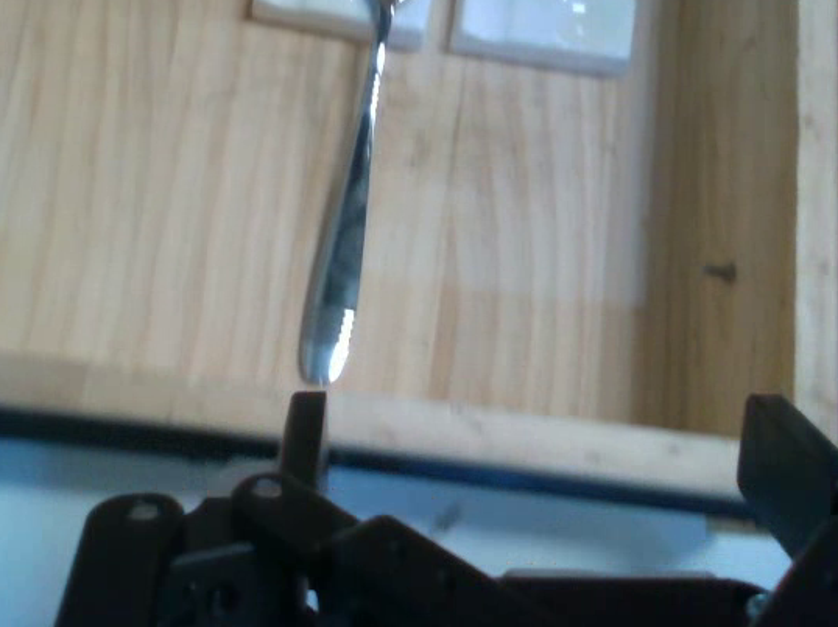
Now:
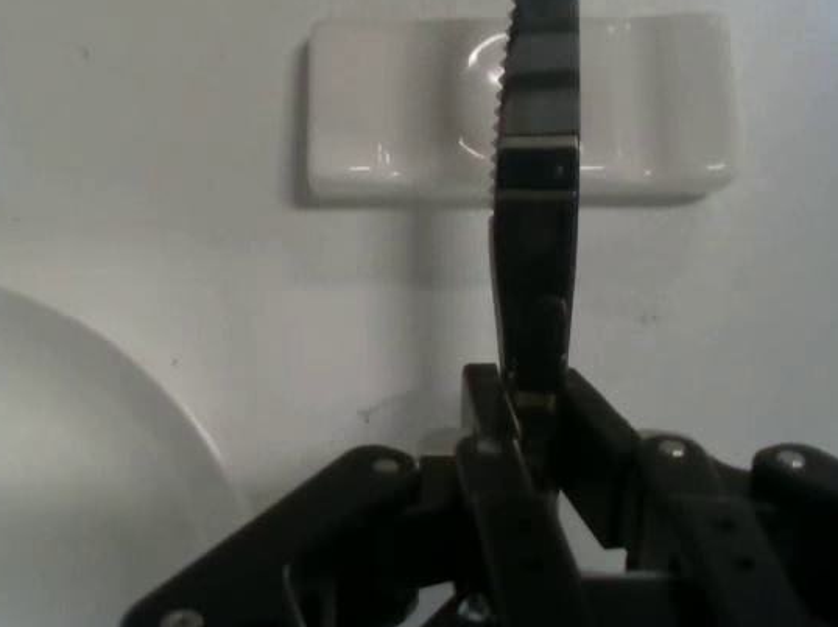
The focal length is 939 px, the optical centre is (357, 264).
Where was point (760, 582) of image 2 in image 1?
on the gripper
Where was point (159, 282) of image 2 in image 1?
out of view
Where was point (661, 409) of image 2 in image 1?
out of view
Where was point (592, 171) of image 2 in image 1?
out of view
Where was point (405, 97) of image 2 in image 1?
out of view
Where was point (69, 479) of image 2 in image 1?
out of view
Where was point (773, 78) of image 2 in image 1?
out of view
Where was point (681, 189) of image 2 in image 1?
out of view
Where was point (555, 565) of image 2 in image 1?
on the gripper
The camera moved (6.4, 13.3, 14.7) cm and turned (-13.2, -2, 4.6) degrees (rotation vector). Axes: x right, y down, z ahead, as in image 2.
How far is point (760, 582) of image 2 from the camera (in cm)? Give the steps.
In image 1: it moves with the camera, so can't triangulate
Depth by eye ≈ 9.9 cm
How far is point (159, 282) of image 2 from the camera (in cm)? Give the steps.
In image 1: out of view, so can't triangulate
Depth by eye ≈ 24.1 cm
